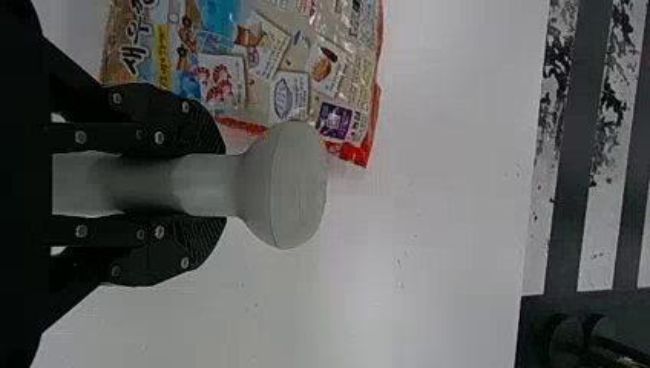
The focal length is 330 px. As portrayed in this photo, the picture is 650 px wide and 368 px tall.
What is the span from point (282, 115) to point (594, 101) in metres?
2.293

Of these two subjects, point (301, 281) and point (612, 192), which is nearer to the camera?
point (301, 281)

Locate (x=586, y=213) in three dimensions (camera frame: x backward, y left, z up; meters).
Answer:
(-1.920, -1.491, -0.183)

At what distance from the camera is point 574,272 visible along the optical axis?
1.891 metres

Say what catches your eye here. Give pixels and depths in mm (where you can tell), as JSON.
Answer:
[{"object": "scanner", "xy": [287, 186]}, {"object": "snack bag", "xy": [307, 69], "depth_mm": 255}]

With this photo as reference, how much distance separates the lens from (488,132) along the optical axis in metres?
0.419

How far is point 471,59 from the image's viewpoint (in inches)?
15.75

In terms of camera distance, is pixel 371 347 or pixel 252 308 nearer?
pixel 252 308

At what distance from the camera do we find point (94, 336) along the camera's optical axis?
0.239 metres

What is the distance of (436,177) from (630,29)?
2556 millimetres

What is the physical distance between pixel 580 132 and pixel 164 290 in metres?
2.239

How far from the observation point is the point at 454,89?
390mm

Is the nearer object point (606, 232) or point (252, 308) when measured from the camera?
point (252, 308)

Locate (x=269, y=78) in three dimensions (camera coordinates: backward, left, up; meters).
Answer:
(-0.243, 0.045, 0.076)

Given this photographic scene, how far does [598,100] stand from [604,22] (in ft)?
1.460

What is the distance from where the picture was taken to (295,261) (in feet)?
1.012

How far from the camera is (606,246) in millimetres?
2038

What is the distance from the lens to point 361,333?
346 mm
